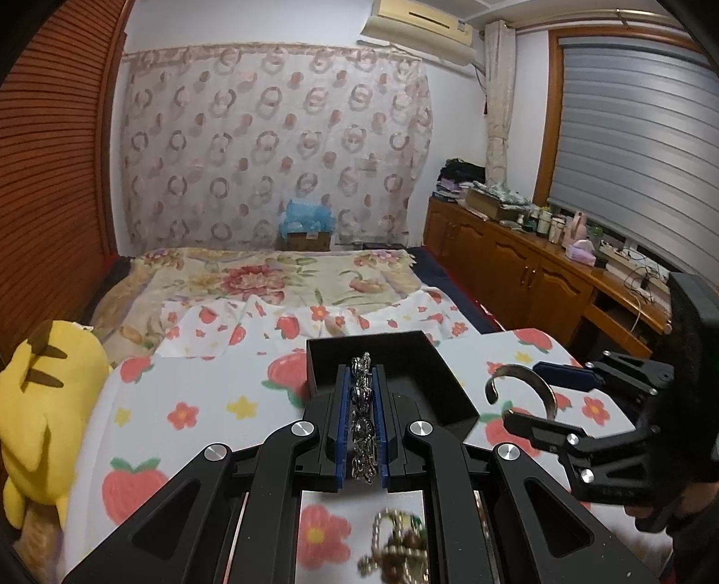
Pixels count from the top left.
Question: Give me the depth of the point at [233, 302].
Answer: 0.890 m

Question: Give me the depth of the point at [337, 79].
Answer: 1.566 m

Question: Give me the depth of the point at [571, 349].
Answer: 1.107 m

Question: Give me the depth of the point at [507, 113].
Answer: 1.621 m

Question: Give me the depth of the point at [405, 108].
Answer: 1.776 m

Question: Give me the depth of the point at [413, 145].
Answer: 1.926 m

